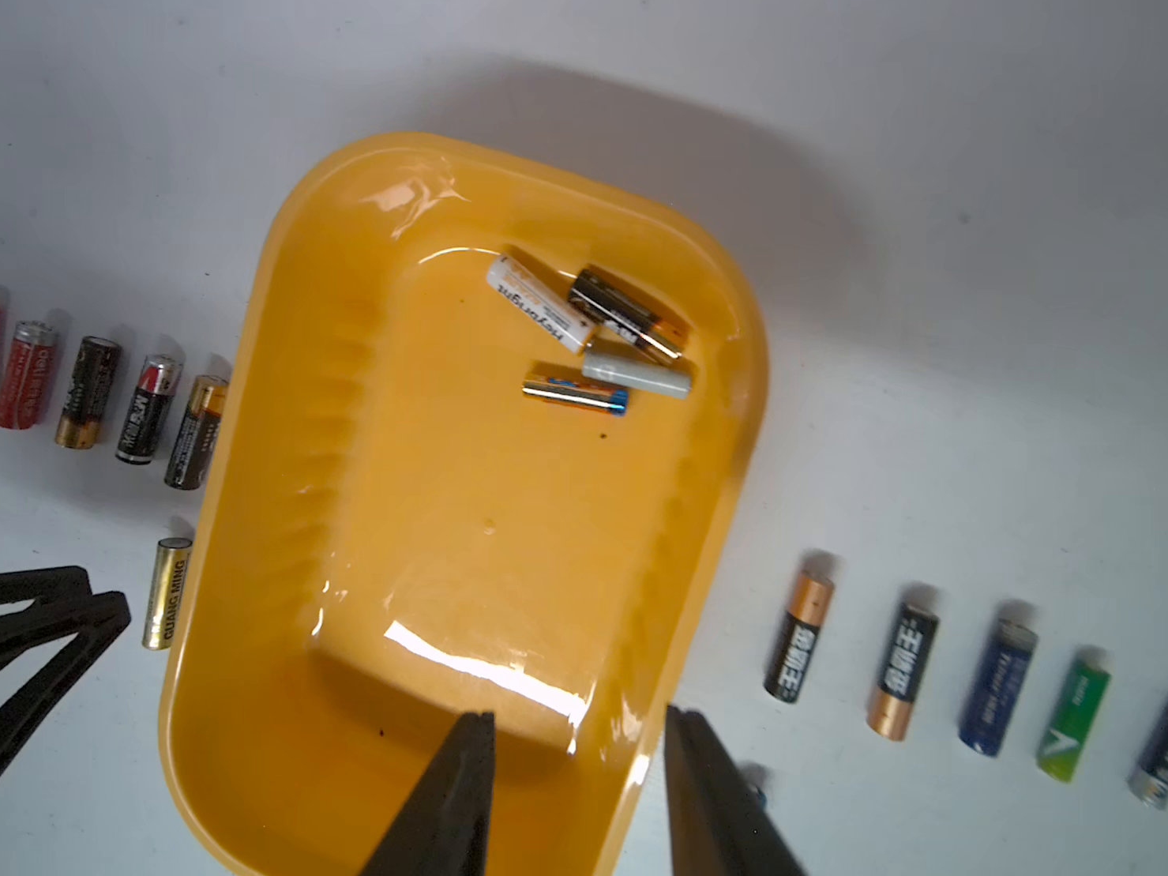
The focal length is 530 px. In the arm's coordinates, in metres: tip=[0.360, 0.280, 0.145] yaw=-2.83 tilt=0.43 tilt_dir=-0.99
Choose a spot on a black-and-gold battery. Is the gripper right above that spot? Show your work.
Black-and-gold battery: pixel (95, 362)
Where the gripper would land: (612, 551)
Error right in the picture: about -0.230 m
Error up in the picture: about 0.073 m
Picture right, in the arm's axes = (cos(yaw), sin(yaw)) = (cos(-2.83), sin(-2.83)) = (-0.952, -0.307)
Picture up, in the arm's axes = (-sin(yaw), cos(yaw)) = (0.307, -0.952)
Move = error right * picture right + error up * picture up = -0.230 * (-0.952, -0.307) + 0.073 * (0.307, -0.952) = (0.241, 0.001) m
Target = tip + move = (0.360, 0.280) + (0.241, 0.001) = (0.601, 0.281) m
Length of the move = sqrt(0.241^2 + 0.001^2) = 0.241 m
Lined up (within 0.02 m)? 0.241 >= 0.02, so no
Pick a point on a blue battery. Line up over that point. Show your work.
Blue battery: pixel (1012, 642)
Where the gripper would land: (612, 551)
Error right in the picture: about 0.150 m
Error up in the picture: about -0.025 m
Picture right, in the arm's axes = (cos(yaw), sin(yaw)) = (cos(-2.83), sin(-2.83)) = (-0.952, -0.307)
Picture up, in the arm's axes = (-sin(yaw), cos(yaw)) = (0.307, -0.952)
Move = error right * picture right + error up * picture up = 0.150 * (-0.952, -0.307) + (-0.025) * (0.307, -0.952) = (-0.150, -0.022) m
Target = tip + move = (0.360, 0.280) + (-0.150, -0.022) = (0.210, 0.258) m
Length of the move = sqrt((-0.150)^2 + (-0.022)^2) = 0.152 m
Lined up before the move (within 0.02 m)? 0.152 >= 0.02, so no
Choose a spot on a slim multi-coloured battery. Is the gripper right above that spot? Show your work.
Slim multi-coloured battery: pixel (1086, 682)
Where the gripper would land: (612, 551)
Error right in the picture: about 0.178 m
Error up in the picture: about -0.040 m
Picture right, in the arm's axes = (cos(yaw), sin(yaw)) = (cos(-2.83), sin(-2.83)) = (-0.952, -0.307)
Picture up, in the arm's axes = (-sin(yaw), cos(yaw)) = (0.307, -0.952)
Move = error right * picture right + error up * picture up = 0.178 * (-0.952, -0.307) + (-0.040) * (0.307, -0.952) = (-0.182, -0.017) m
Target = tip + move = (0.360, 0.280) + (-0.182, -0.017) = (0.178, 0.263) m
Length of the move = sqrt((-0.182)^2 + (-0.017)^2) = 0.183 m
Lined up (within 0.02 m)? 0.183 >= 0.02, so no
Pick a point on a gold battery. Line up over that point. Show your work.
Gold battery: pixel (170, 573)
Where the gripper would land: (612, 551)
Error right in the picture: about -0.198 m
Error up in the picture: about -0.015 m
Picture right, in the arm's axes = (cos(yaw), sin(yaw)) = (cos(-2.83), sin(-2.83)) = (-0.952, -0.307)
Picture up, in the arm's axes = (-sin(yaw), cos(yaw)) = (0.307, -0.952)
Move = error right * picture right + error up * picture up = -0.198 * (-0.952, -0.307) + (-0.015) * (0.307, -0.952) = (0.184, 0.075) m
Target = tip + move = (0.360, 0.280) + (0.184, 0.075) = (0.544, 0.355) m
Length of the move = sqrt(0.184^2 + 0.075^2) = 0.199 m
Lined up before the move (within 0.02 m)? 0.199 >= 0.02, so no
